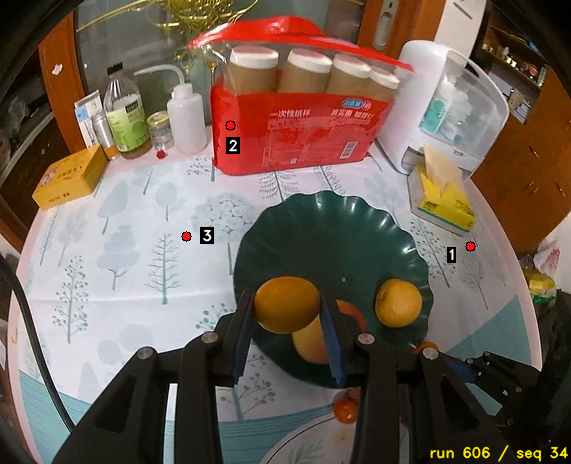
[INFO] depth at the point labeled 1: 31.7 cm
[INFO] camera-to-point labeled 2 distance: 23.7 cm
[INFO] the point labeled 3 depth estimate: 26.0 cm
